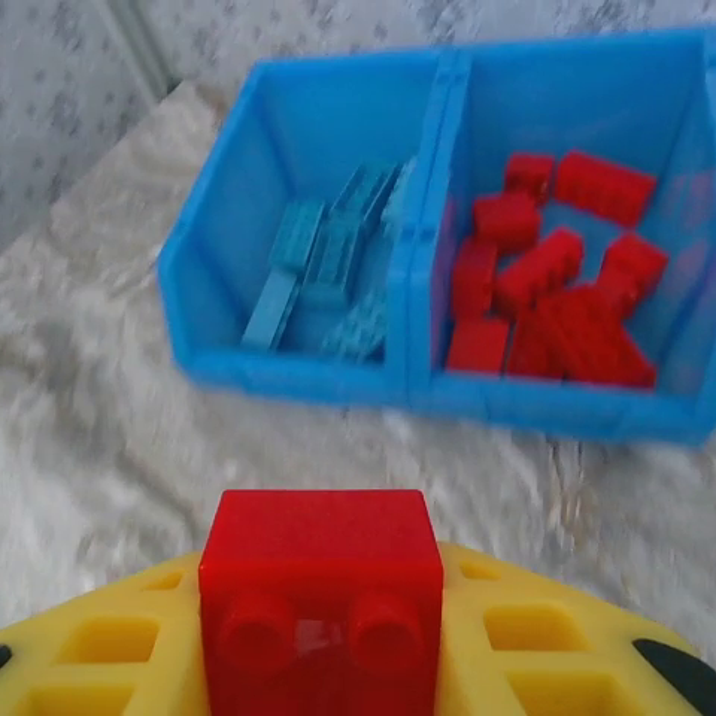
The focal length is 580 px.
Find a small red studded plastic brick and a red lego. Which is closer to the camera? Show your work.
Small red studded plastic brick: pixel (527, 170), depth ~ 42.2 cm
Red lego: pixel (321, 588), depth ~ 7.2 cm
Depths: 7.2 < 42.2
Closer: red lego
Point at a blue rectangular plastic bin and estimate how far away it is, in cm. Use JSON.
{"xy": [636, 100], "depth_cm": 37.6}
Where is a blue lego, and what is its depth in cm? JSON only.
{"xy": [302, 217], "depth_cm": 46.7}
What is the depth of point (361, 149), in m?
0.469
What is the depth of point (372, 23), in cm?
48.1
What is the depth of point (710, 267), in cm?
28.1
